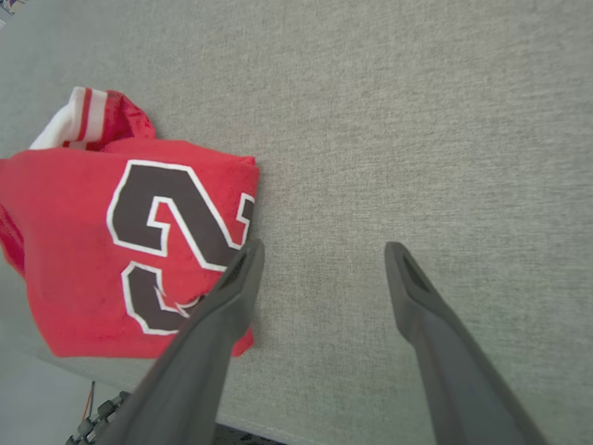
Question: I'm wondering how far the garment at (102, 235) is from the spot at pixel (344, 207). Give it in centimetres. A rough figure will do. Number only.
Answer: 12

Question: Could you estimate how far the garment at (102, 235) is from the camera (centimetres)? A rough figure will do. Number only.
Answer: 15

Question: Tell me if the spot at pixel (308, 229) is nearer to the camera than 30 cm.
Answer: Yes

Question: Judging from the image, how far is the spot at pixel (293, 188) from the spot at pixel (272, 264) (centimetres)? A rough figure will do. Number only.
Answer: 4

